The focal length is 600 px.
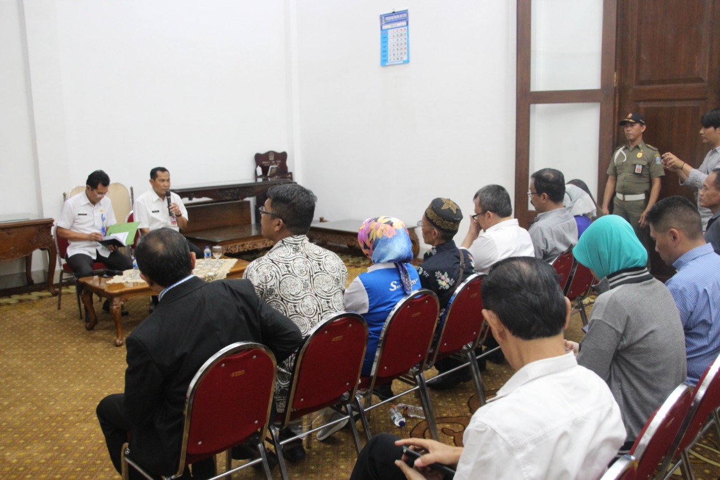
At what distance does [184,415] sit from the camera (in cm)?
189

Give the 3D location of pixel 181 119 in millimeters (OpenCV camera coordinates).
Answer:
(-2147, -1459, 7258)

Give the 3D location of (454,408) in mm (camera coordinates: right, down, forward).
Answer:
(528, 937, 3354)

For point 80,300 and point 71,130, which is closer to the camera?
point 80,300

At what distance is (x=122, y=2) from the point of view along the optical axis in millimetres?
6625

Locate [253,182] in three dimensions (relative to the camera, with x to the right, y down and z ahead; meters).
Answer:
(-1.33, -0.72, 7.51)

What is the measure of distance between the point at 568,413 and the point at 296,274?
4.89ft

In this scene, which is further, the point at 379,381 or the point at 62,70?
the point at 62,70

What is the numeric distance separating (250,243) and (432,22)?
3.24m

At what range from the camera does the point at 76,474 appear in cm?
274

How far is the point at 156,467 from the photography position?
6.52ft

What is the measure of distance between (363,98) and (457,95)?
1.37m

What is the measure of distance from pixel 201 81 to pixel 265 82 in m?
0.94

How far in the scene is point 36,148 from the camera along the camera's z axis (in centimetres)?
606

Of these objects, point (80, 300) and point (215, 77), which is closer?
point (80, 300)

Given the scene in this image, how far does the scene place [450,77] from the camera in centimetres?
669

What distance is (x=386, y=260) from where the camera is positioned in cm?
274

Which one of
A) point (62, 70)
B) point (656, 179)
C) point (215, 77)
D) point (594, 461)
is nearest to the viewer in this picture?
point (594, 461)

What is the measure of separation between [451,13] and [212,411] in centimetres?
571

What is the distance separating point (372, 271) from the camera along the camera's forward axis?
2.75m

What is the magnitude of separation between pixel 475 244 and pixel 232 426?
1.96m

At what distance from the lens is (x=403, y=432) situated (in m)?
3.09

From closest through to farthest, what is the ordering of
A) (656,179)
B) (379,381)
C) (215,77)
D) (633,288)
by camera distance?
(633,288), (379,381), (656,179), (215,77)
